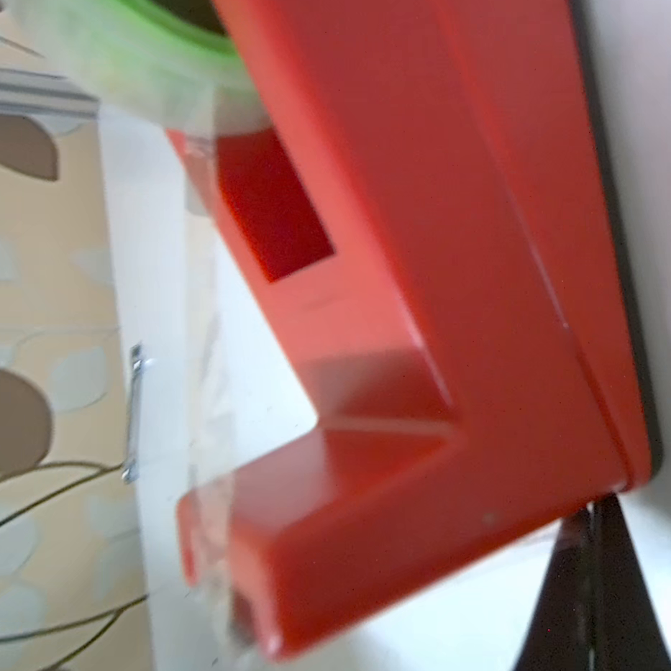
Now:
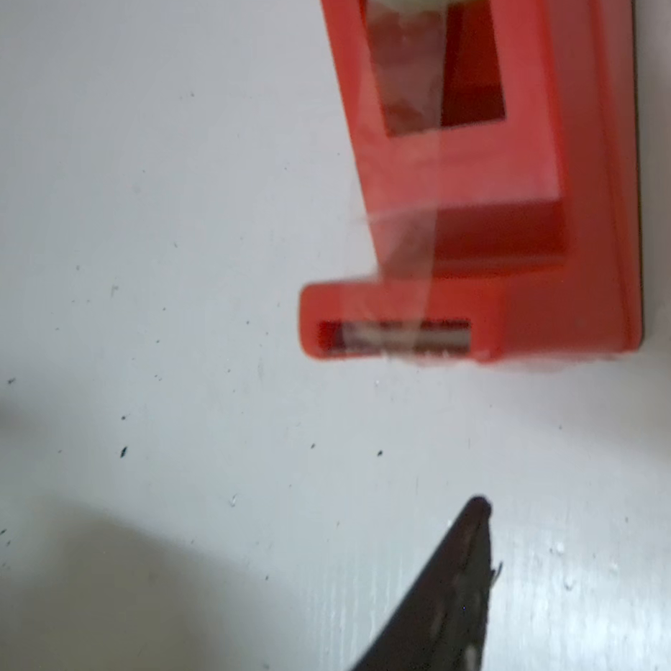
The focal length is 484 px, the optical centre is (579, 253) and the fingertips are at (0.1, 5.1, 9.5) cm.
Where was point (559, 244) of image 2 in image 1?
[443, 405]
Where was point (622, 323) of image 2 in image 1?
[613, 453]
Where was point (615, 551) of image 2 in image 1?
out of view
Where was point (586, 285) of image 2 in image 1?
[499, 448]
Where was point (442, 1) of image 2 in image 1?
[246, 114]
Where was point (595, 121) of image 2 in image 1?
[482, 195]
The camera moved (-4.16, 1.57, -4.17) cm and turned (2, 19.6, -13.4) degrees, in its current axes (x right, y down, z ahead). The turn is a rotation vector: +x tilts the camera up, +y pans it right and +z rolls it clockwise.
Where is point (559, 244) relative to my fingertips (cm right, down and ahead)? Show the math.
Same point in image 1: (443, 405)
Lens distortion: small
Corrected for the turn = (443, 405) rotated by (-2, -19.6, 13.4) degrees = (191, 390)
Disparity in x = 191 - 559 = -368 px
Pixels from centre = 191 - 579 = -388 px
Depth = (focal length * move right - pixels from centre * move ahead) / disparity = (484 * (-4.16) - (-388) * (-4.17)) / (-368) = (-2013.44 - 1617.96) / (-368) = -3631.4 / (-368) = 9.9 cm
Right of the camera = (x - centre x) * depth / focal length = (559 - 579) * 9.9 / 484 = -0.4 cm
Down from the camera = (y - centre y) * depth / focal length = (244 - 253) * 9.9 / 484 = -0.2 cm
Offset = (right, down, depth) - fingertips = (-0.4, -0.2, 9.9) - (0.1, 5.1, 9.5) = (-0.5, -5.3, 0.4) cm
Between the fingers? no
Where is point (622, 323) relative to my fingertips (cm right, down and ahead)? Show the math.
Same point in image 1: (613, 453)
Lens distortion: small
Corrected for the turn = (613, 453) rotated by (-2, -19.6, 13.4) degrees = (391, 467)
Disparity in x = 391 - 622 = -231 px
Pixels from centre = 391 - 579 = -188 px
Depth = (focal length * move right - pixels from centre * move ahead) / disparity = (484 * (-4.16) - (-188) * (-4.17)) / (-231) = (-2013.44 - 783.96) / (-231) = -2797.4 / (-231) = 12.1 cm
Right of the camera: about 1.1 cm
Down from the camera: about 1.6 cm
Offset = (right, down, depth) - fingertips = (1.1, 1.6, 12.1) - (0.1, 5.1, 9.5) = (1.0, -3.5, 2.6) cm
Between the fingers? no
